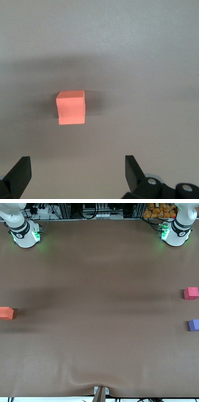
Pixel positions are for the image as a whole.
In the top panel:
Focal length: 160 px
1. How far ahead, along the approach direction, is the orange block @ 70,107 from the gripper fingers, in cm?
Around 19.8 cm forward.
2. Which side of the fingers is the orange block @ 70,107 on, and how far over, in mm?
Estimate: 28 mm left.
